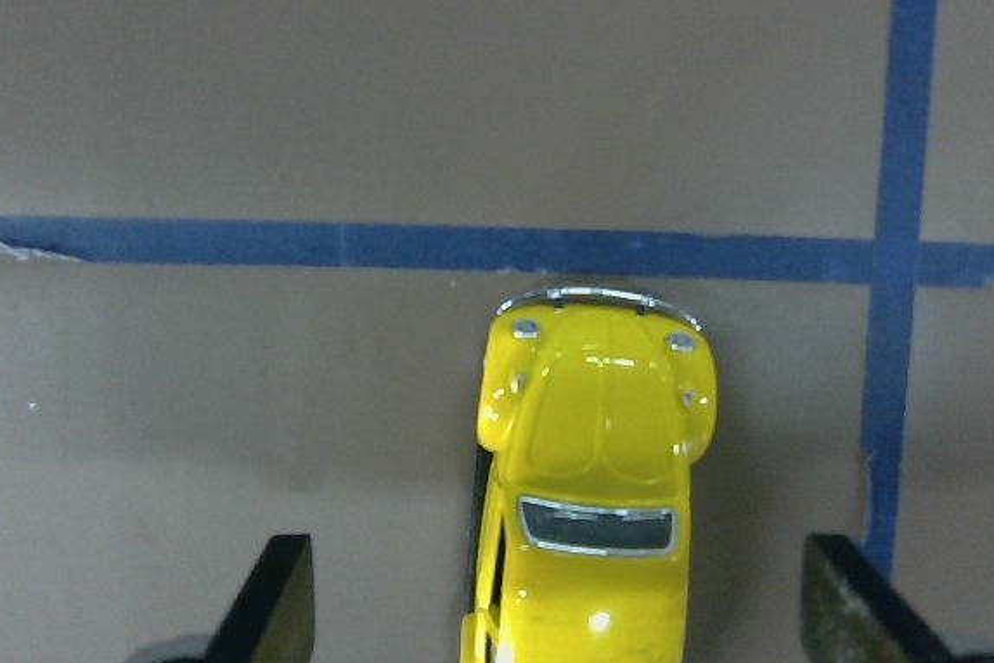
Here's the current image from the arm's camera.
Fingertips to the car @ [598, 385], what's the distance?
It's 4 cm.
